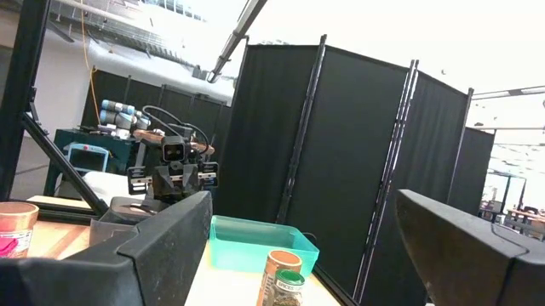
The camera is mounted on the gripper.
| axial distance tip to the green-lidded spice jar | 21.4cm |
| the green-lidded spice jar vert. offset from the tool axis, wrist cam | down 24.9cm |
